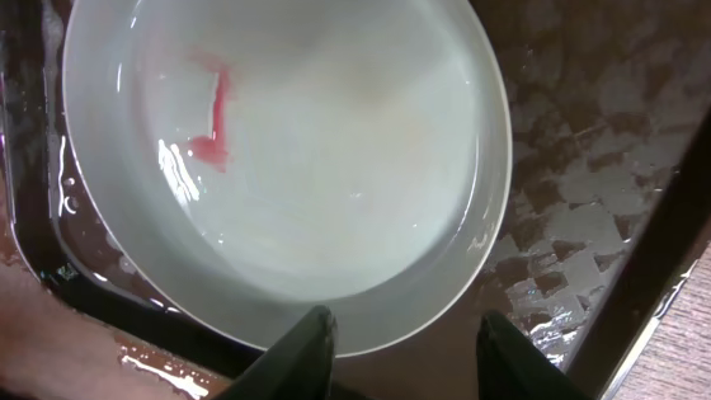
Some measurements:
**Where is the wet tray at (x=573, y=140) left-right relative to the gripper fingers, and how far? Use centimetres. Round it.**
right: 6cm

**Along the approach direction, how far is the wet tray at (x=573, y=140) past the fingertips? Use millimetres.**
75mm

